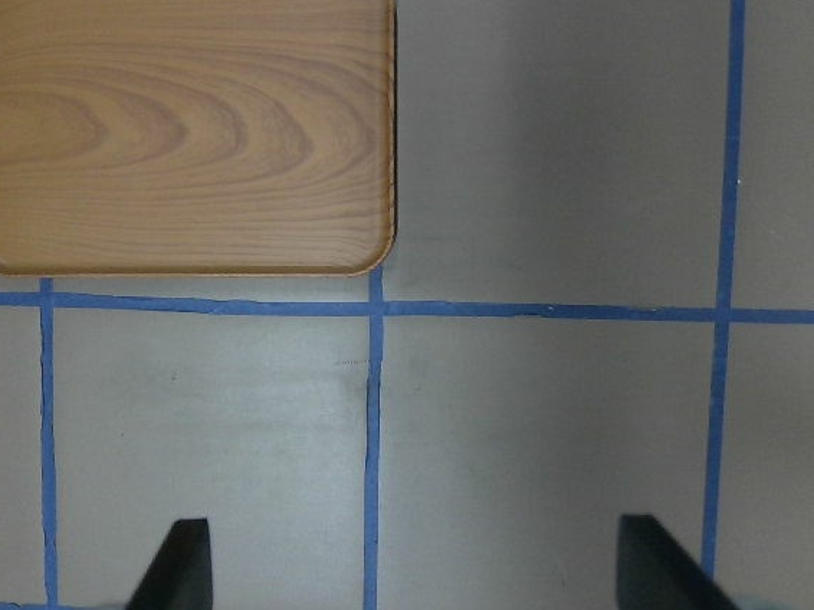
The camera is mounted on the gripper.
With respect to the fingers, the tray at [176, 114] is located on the left.
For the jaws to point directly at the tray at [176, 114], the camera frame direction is up.
